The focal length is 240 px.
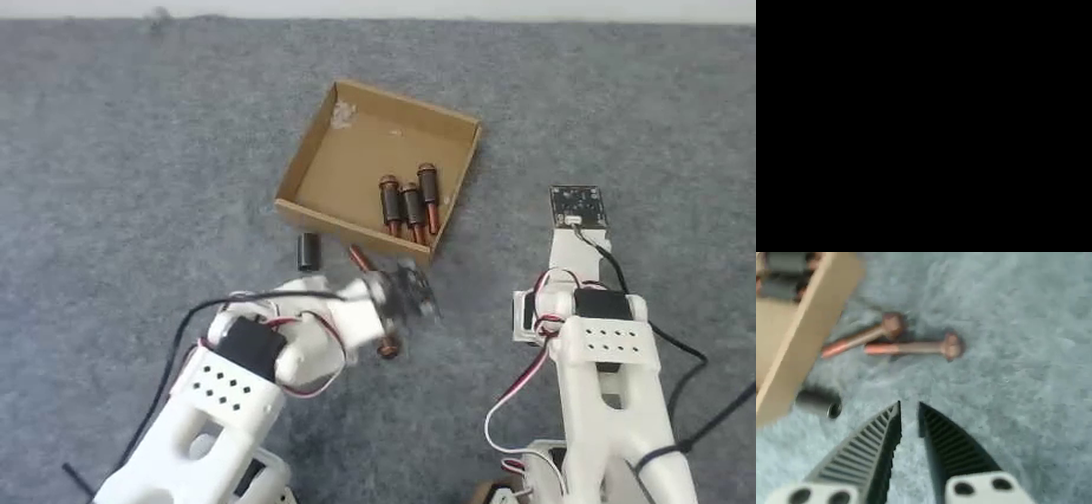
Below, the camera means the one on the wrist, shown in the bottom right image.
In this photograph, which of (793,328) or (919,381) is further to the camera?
(919,381)

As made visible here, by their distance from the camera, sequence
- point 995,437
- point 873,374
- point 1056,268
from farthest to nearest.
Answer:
point 873,374 → point 995,437 → point 1056,268

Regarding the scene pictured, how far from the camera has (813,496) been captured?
6.9cm

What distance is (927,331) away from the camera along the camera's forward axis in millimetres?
170

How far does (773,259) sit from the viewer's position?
17.9 cm

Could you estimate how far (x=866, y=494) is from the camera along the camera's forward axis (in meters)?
0.072

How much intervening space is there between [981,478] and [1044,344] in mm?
108

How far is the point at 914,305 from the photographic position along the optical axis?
171mm

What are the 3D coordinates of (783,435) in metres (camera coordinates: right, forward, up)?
(-0.135, 0.230, -0.054)

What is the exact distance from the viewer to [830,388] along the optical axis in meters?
0.204

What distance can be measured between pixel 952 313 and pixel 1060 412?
0.316 feet

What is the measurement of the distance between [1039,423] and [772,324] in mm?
231

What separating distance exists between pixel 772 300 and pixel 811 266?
0.060 meters

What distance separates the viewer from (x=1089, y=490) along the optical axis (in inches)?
6.13

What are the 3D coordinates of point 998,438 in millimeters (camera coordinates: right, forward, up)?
(53, 168, -43)

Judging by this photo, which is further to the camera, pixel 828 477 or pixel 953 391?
pixel 953 391

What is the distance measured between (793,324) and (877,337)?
0.054 meters

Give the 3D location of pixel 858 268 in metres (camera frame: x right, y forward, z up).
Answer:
(-0.047, 0.173, 0.080)

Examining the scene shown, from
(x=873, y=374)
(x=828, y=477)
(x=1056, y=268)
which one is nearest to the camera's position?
(x=828, y=477)

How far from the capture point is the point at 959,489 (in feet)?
0.244

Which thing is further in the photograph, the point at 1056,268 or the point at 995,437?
the point at 995,437

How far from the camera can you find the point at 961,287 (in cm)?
15.9

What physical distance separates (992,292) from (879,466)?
0.126 m
